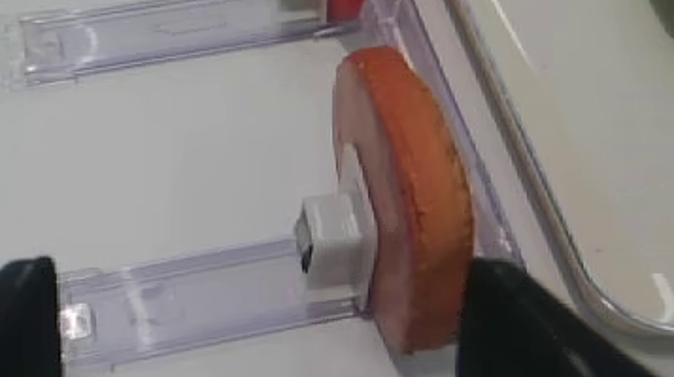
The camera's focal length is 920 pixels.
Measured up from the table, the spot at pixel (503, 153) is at 0.0 cm.
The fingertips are 20.2 cm off the table.
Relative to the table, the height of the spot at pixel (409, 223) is 8.8 cm.
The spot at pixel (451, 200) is 9.3 cm above the table.
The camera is 31.7 cm above the table.
